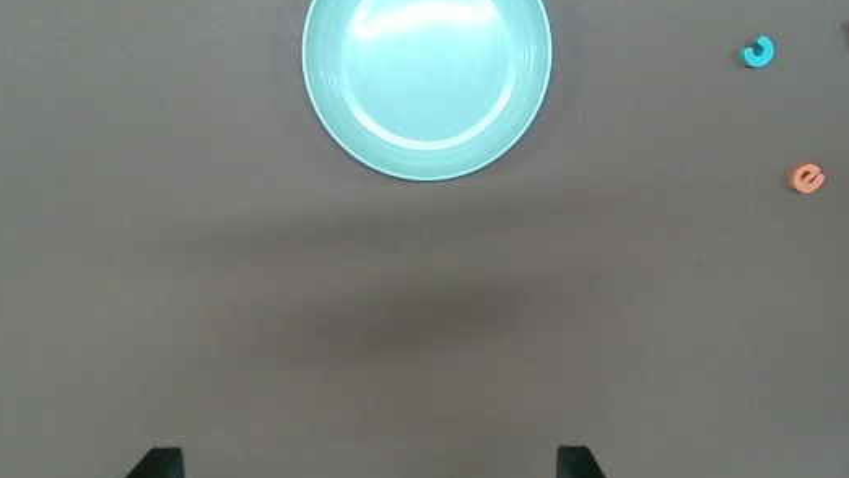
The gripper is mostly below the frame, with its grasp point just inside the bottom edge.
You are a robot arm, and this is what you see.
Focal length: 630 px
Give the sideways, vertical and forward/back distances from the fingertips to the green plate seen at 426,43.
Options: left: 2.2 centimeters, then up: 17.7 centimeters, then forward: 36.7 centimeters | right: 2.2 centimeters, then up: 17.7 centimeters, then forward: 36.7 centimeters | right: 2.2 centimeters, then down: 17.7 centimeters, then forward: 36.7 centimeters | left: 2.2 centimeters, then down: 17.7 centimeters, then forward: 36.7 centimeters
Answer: right: 2.2 centimeters, then up: 17.7 centimeters, then forward: 36.7 centimeters
